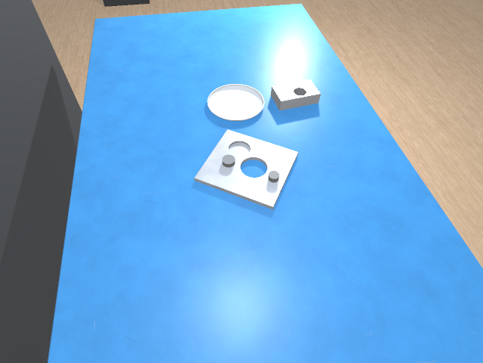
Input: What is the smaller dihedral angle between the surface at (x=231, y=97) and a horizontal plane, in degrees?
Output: ~0 deg
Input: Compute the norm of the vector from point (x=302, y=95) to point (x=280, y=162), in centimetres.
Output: ~21 cm
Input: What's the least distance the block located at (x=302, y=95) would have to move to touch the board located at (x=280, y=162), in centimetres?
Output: ~12 cm
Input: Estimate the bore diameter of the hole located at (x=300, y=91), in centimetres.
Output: ~3 cm
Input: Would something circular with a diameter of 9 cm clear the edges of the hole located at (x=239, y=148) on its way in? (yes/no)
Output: no
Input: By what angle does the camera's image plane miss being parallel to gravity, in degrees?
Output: ~52 deg
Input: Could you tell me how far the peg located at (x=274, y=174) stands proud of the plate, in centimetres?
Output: ~1 cm
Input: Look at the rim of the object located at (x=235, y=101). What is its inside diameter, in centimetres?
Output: ~13 cm
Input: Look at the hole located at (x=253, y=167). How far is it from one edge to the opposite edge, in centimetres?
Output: ~5 cm
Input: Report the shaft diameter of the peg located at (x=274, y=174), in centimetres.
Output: ~2 cm
